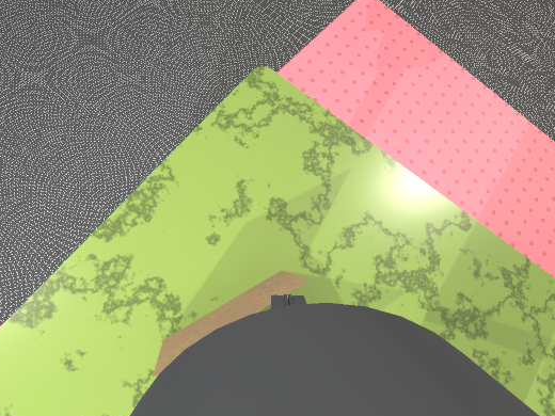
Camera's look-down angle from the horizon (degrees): 69
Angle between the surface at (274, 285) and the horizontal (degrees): 76
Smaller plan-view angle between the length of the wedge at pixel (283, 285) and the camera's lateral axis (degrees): 31
